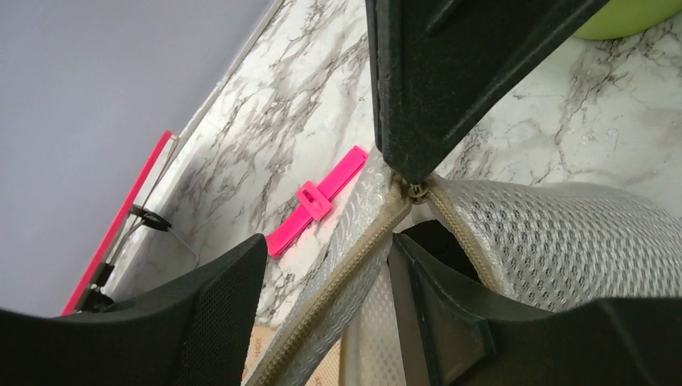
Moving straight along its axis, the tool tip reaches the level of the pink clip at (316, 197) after 17.1 cm.
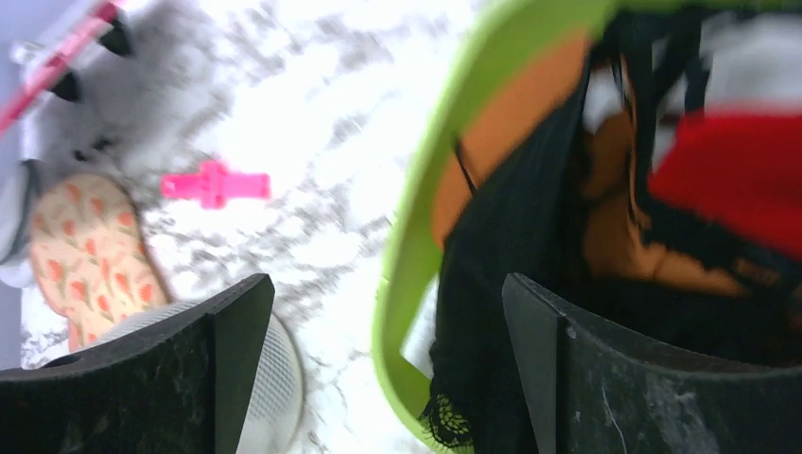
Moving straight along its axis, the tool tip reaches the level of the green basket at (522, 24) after 15.2 cm.
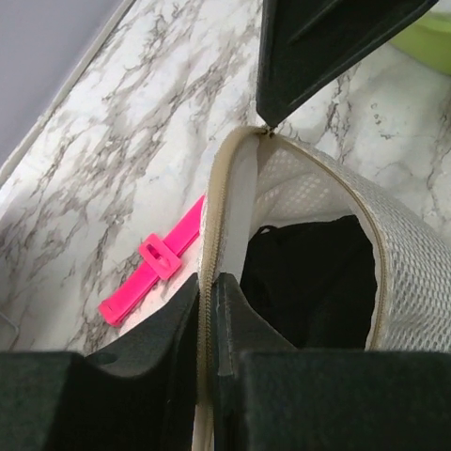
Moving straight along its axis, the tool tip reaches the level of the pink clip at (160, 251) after 15.5 cm.
